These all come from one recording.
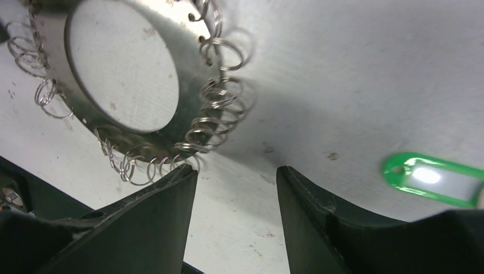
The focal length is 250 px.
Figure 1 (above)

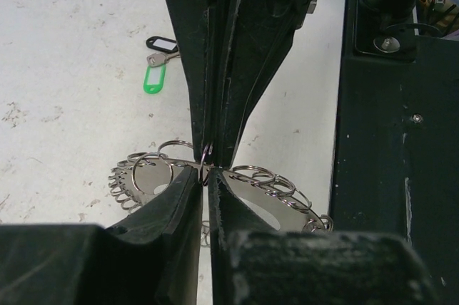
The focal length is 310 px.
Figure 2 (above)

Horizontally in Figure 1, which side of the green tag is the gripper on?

Left.

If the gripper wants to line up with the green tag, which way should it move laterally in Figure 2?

Left.

